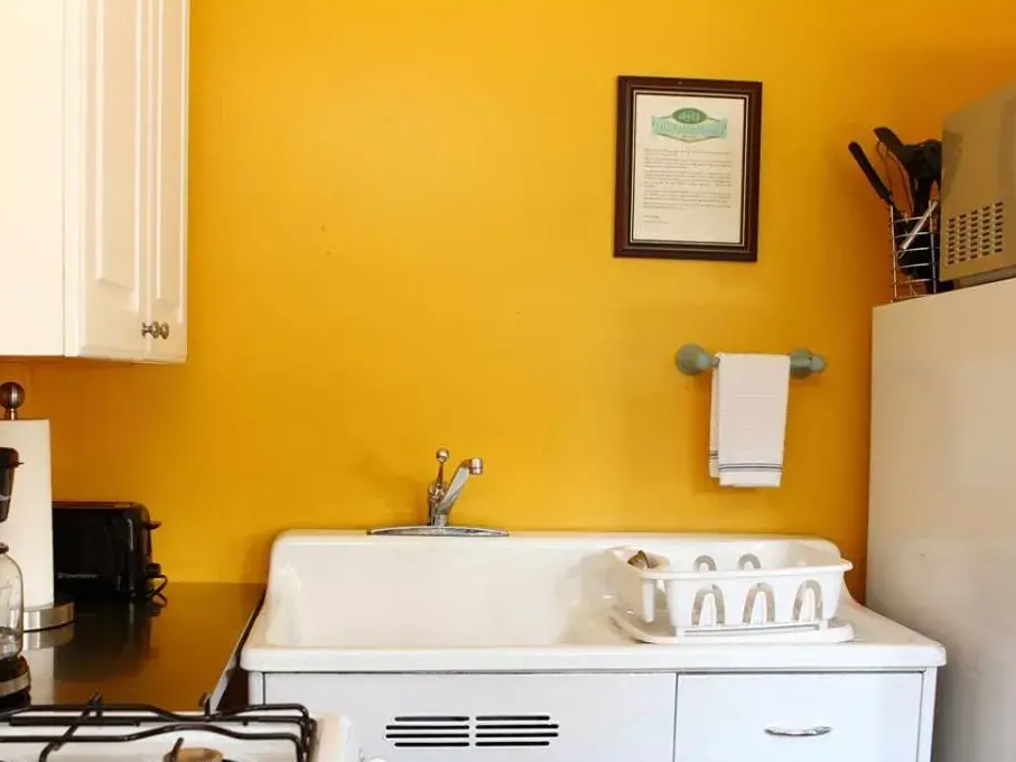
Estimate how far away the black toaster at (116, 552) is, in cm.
218.9
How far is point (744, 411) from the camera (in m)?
2.36
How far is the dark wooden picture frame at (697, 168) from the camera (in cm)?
241.4
